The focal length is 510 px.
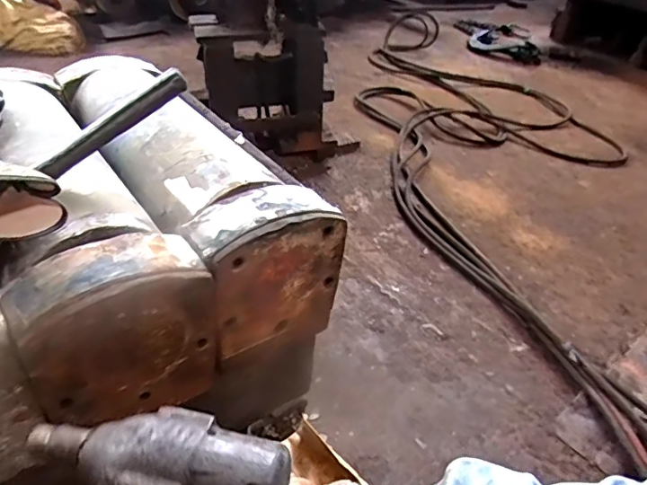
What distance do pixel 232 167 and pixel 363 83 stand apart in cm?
206.1

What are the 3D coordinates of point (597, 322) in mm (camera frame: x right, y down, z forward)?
(672, 197, 1244)

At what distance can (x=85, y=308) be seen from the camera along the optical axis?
0.399 metres

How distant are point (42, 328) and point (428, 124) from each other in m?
1.875

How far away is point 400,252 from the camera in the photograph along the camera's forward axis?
1.352 metres

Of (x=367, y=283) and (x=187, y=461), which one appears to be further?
(x=367, y=283)

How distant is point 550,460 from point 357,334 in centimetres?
42.4

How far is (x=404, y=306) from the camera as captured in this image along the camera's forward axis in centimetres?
116.7

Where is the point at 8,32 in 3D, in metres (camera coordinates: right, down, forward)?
(-1.370, -0.913, 2.203)

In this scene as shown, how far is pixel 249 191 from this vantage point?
533 mm

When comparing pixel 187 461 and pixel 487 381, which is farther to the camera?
pixel 487 381

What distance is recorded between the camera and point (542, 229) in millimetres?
1547

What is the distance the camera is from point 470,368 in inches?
40.97

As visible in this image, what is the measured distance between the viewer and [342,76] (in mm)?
2415

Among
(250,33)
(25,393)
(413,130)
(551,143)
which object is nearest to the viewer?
(25,393)

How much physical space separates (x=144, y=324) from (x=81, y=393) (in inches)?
3.28

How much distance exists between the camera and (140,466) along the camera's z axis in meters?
0.282

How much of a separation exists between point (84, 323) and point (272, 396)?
0.469 metres

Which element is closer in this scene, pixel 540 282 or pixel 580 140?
pixel 540 282

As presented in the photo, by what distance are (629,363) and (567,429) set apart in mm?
268

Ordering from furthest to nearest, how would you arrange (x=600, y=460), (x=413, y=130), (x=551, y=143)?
1. (x=551, y=143)
2. (x=413, y=130)
3. (x=600, y=460)

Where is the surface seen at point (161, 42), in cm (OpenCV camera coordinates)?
(-80.0, -98.6, 249.9)

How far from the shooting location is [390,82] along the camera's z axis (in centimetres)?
262.3
